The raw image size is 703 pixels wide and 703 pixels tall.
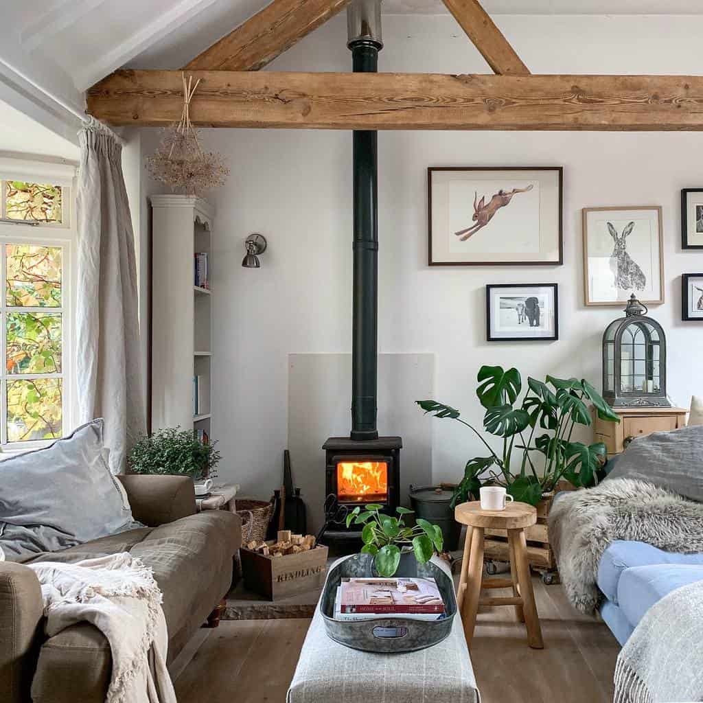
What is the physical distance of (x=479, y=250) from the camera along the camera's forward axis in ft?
14.4

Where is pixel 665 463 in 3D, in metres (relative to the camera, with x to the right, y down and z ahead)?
(1.41, 0.50, 3.14)

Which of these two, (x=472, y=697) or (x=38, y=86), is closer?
(x=472, y=697)

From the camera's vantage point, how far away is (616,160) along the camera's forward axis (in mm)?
4410

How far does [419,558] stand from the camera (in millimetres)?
2092

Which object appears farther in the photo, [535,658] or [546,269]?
[546,269]

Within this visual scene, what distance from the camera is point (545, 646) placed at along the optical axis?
286cm

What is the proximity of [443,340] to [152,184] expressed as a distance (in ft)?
6.52

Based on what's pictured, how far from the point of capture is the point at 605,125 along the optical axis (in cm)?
348

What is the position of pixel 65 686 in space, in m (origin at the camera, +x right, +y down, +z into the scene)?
(-0.67, 0.79, 1.64)

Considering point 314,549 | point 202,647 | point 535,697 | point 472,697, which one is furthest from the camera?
point 314,549

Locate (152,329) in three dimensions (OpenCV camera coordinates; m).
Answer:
(-1.15, -0.13, 4.04)

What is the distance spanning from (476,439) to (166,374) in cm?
194

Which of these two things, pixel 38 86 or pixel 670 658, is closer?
pixel 670 658

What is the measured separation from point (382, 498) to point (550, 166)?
231cm

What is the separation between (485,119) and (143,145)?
196cm

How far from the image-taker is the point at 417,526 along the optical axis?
7.75ft

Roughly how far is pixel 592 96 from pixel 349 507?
2.49 m

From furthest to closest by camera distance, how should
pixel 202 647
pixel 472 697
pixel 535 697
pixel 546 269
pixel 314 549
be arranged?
pixel 546 269
pixel 314 549
pixel 202 647
pixel 535 697
pixel 472 697

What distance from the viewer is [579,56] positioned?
4410 millimetres

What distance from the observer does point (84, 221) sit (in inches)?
130

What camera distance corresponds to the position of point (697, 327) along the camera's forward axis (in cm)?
438

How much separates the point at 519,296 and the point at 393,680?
3076 millimetres
